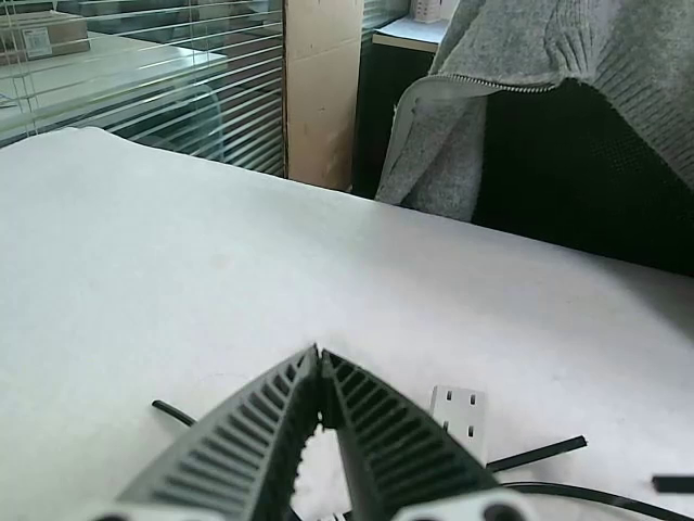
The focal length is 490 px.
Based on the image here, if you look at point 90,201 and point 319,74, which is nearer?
point 90,201

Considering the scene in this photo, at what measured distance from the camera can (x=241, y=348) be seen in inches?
12.03

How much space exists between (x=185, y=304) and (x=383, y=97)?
1.25 meters

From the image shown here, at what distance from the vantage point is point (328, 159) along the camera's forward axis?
135.6 cm

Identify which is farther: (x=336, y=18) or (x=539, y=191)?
(x=336, y=18)

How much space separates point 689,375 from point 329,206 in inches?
12.43

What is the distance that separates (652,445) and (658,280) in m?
0.20

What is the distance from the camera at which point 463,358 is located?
317 millimetres

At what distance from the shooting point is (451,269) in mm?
403

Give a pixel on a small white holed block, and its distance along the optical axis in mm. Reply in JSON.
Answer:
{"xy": [458, 415], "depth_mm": 256}

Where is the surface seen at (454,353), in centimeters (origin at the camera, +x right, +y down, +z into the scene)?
(7.0, 5.9, 32.0)

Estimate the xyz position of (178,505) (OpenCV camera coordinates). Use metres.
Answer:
(-0.027, 0.039, 0.080)

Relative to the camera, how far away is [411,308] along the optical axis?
1.164 ft

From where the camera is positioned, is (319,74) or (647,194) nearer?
(647,194)

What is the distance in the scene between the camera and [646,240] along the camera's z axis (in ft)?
1.47

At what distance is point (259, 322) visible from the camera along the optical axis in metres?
0.33

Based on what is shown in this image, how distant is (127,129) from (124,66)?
0.09 meters

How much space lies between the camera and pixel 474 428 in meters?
0.25
